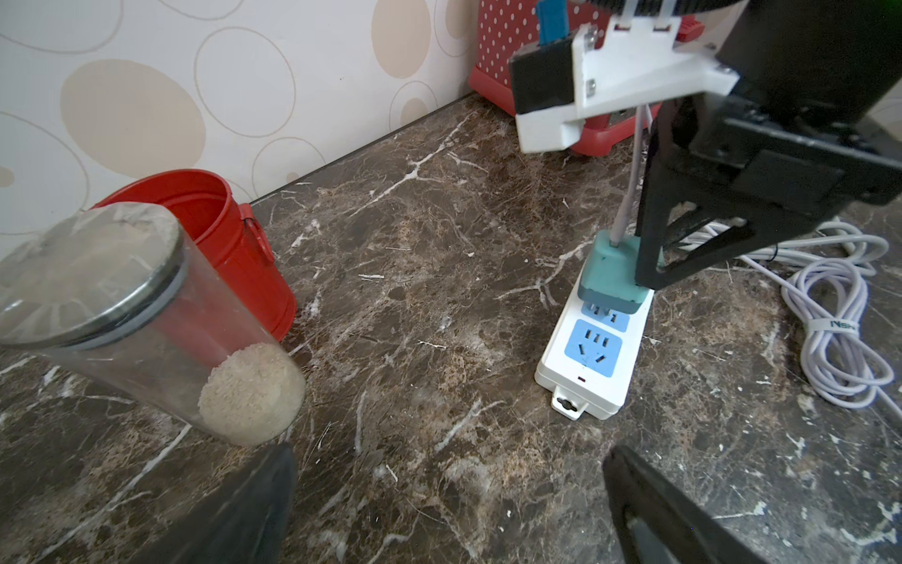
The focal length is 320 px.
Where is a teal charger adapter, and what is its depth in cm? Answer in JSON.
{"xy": [609, 288], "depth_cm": 21.3}
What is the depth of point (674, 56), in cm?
14.0
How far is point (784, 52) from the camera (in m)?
0.11
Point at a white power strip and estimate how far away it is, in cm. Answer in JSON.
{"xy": [587, 365], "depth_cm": 22.4}
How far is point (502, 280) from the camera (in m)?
0.31
